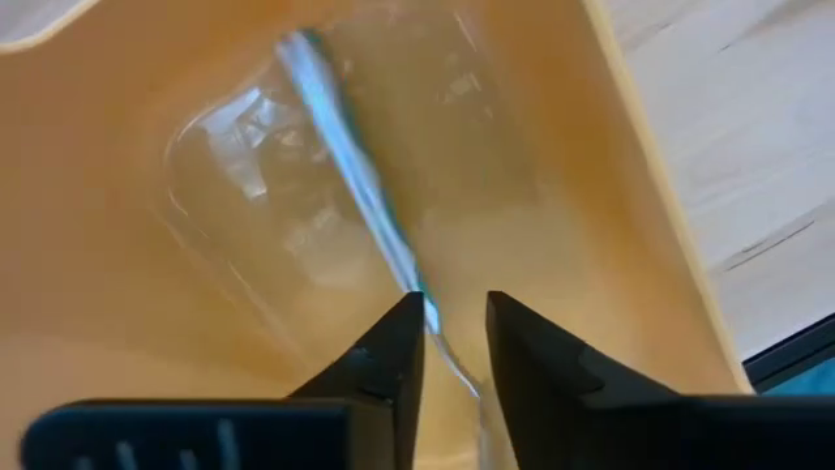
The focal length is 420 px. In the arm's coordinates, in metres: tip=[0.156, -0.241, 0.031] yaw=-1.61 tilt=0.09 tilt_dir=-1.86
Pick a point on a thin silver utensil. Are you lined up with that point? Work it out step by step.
Thin silver utensil: at (354, 162)
Where the gripper would land: (441, 256)
Offset right in the image ≈ -0.028 m
Offset up in the image ≈ 0.033 m
Image right, in the arm's axes = (cos(yaw), sin(yaw)) = (cos(-1.61), sin(-1.61)) = (-0.039, -0.999)
Image up, in the arm's axes = (-sin(yaw), cos(yaw)) = (0.999, -0.039)
Move = offset right * image right + offset up * image up = -0.028 * (-0.039, -0.999) + 0.033 * (0.999, -0.039) = (0.034, 0.027) m
New position = tip + move = (0.156, -0.241) + (0.034, 0.027) = (0.190, -0.214) m
Distance to move = sqrt(0.034^2 + 0.027^2) = 0.043 m
Lined up (within 0.02 m)? 0.043 >= 0.02, so no
